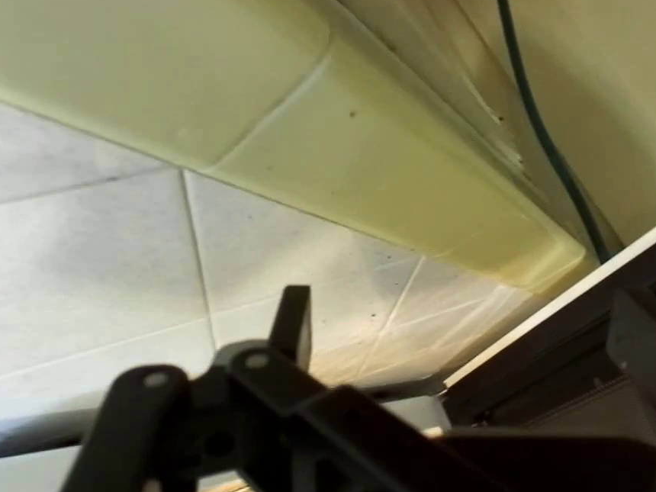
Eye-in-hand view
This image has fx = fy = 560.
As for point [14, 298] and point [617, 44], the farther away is point [617, 44].
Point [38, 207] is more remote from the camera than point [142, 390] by 0.046 meters.
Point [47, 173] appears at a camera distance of 0.142 meters.
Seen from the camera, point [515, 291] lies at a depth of 0.408 meters.
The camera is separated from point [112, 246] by 0.179 meters.
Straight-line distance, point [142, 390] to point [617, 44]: 0.701 meters.
